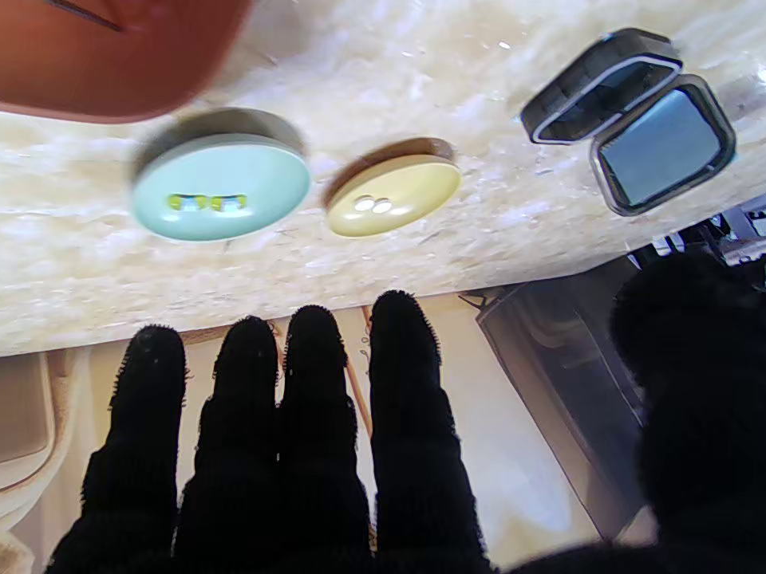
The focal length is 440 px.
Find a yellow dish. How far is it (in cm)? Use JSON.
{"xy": [404, 202], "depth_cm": 32.9}
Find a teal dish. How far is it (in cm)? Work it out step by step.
Position in the image: (227, 184)
Edge pixels: (132, 197), (309, 177)
Apparent size = √((309 − 132)² + (197 − 177)²) = 178 px
True size ≈ 9.4 cm
Depth = focal length × true size ÷ apparent size = 440 × 9.4 ÷ 178 = 23.2 cm
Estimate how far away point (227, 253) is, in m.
0.366
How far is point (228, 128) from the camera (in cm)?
21.9
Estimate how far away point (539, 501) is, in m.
0.647
